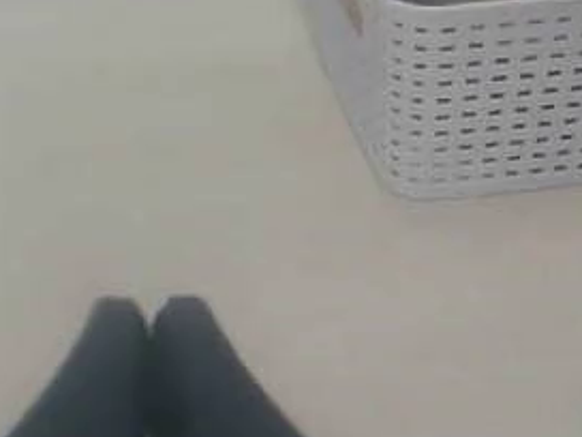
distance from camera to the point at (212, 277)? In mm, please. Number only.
393
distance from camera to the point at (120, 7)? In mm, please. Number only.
554
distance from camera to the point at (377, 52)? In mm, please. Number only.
402
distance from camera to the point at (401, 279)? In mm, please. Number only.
396
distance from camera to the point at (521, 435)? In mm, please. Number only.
344
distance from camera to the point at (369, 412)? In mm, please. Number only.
348
